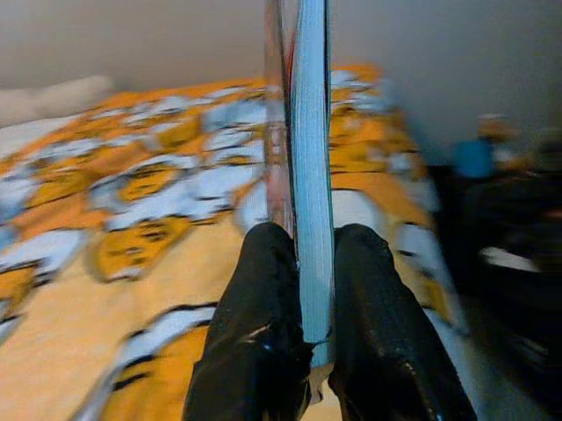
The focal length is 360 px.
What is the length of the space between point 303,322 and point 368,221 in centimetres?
34.6

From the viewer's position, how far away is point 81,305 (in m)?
0.361

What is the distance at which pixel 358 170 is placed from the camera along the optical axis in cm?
50.7

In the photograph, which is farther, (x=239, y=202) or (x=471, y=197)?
(x=471, y=197)

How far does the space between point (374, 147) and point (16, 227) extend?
566 mm

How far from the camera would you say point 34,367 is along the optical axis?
305 mm

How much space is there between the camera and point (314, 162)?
3.26 inches

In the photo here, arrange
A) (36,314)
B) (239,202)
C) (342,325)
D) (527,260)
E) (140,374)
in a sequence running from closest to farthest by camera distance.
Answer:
(342,325)
(140,374)
(36,314)
(239,202)
(527,260)

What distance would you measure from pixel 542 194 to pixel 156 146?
0.946 metres

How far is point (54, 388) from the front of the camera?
0.282 metres

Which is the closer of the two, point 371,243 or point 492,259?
point 371,243

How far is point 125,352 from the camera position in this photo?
0.295 m

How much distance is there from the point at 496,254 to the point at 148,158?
2.641 ft

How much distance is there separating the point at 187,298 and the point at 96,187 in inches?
14.91

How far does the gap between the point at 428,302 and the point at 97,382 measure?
286mm

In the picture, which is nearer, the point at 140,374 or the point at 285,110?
the point at 285,110

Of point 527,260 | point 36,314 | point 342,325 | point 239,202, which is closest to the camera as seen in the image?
point 342,325

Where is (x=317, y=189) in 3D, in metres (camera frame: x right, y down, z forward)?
(0.009, -0.004, 0.082)

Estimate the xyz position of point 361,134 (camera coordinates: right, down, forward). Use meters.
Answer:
(0.140, -0.126, 0.611)

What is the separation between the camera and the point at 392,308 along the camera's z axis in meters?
0.063

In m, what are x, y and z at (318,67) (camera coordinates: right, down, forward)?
(0.010, -0.035, 0.087)

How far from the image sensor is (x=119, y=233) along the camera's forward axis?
46.2 cm

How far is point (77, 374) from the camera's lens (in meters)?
0.288
